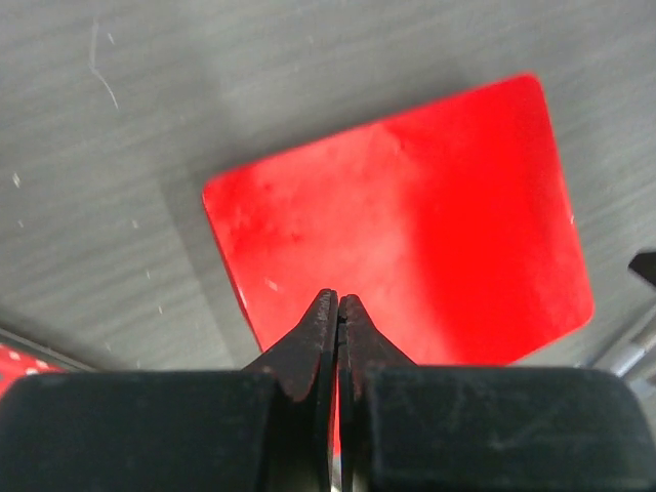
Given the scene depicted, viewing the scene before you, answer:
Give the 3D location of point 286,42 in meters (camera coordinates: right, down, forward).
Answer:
(-0.030, -0.150, 0.326)

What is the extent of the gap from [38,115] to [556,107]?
0.41m

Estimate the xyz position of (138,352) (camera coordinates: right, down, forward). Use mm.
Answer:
(-136, 76, 321)

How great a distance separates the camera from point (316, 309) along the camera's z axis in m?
0.13

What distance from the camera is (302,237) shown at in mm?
275

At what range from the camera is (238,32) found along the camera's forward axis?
1.042ft

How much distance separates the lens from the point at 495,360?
318mm

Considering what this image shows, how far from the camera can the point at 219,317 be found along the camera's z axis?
0.33m

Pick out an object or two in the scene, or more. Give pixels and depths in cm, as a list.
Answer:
- red lid (401, 226): 29.0 cm

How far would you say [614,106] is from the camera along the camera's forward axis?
0.41 m

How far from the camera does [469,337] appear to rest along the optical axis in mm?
307

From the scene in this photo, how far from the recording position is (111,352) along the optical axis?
0.32 metres

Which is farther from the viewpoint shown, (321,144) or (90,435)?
(321,144)

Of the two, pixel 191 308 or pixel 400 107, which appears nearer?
pixel 191 308

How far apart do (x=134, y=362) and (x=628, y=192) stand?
0.46 meters

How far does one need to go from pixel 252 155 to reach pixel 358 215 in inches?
3.94

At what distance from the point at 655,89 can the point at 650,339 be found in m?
0.25

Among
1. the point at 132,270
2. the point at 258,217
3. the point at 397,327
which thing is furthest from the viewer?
the point at 132,270
